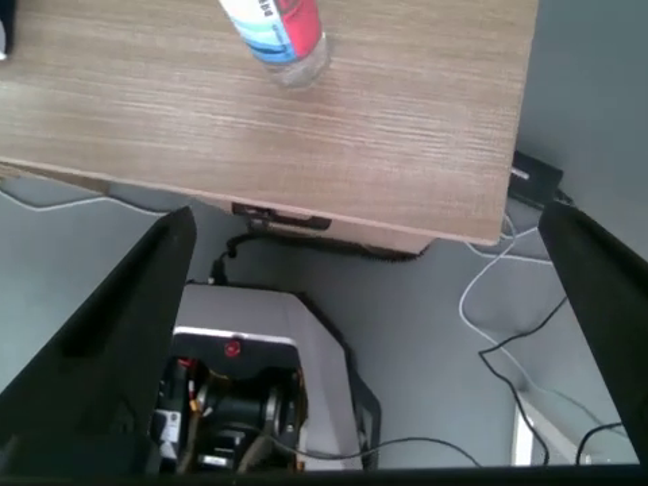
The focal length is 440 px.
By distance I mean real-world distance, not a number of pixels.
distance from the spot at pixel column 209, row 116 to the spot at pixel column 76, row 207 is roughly 39.3 inches
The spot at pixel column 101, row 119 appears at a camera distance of 14.6 inches.
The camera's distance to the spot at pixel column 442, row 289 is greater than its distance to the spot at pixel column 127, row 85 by 25.4 inches.
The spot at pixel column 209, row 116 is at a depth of 13.9 inches.
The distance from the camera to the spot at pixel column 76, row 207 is 46.2 inches.
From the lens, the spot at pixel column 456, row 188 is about 12.2 inches away.
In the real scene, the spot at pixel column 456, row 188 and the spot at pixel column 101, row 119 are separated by 11.6 inches, point to point.
